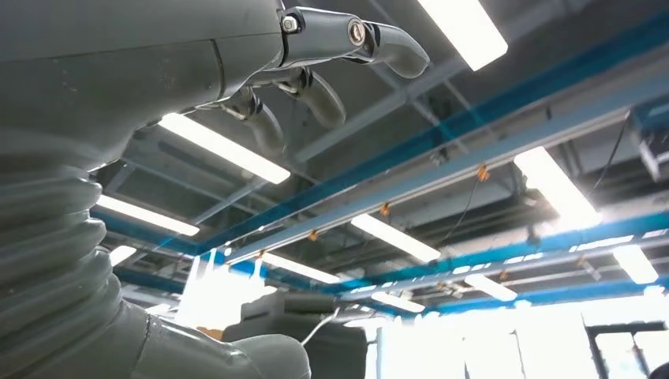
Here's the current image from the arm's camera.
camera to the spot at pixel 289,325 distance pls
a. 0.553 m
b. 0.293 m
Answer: a
